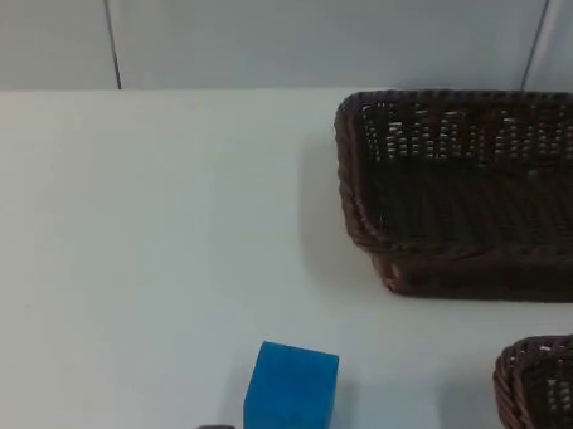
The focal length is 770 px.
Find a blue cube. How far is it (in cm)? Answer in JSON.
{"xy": [294, 381], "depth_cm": 45.8}
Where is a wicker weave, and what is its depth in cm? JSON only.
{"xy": [498, 195], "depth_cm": 62.7}
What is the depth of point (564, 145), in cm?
64.3
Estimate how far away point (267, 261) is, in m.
0.593
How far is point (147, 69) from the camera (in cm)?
73.6
